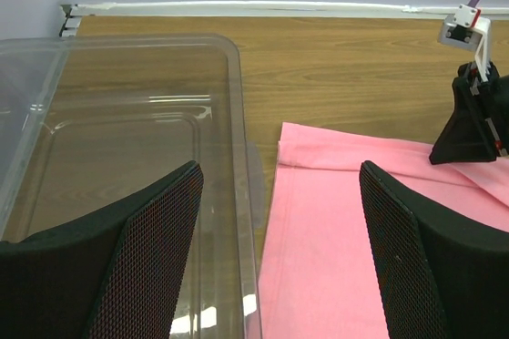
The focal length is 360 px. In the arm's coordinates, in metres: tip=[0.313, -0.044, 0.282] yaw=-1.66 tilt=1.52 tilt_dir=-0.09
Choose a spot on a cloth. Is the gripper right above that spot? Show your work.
Cloth: pixel (319, 286)
Where the gripper would land: (267, 296)
Gap right in the picture ≈ 0.055 m
Gap up in the picture ≈ 0.011 m
Picture right, in the arm's axes = (cos(yaw), sin(yaw)) = (cos(-1.66), sin(-1.66)) = (-0.089, -0.996)
Picture up, in the arm's axes = (-sin(yaw), cos(yaw)) = (0.996, -0.089)
Move = gap right · picture right + gap up · picture up = 0.055 · (-0.089, -0.996) + 0.011 · (0.996, -0.089) = (0.006, -0.056) m
Target = tip + move = (0.313, -0.044) + (0.006, -0.056) = (0.319, -0.100) m
Length of the move = √(0.006² + (-0.056)²) = 0.056 m
Lined up (within 0.02 m)? 0.056 ≥ 0.02, so no
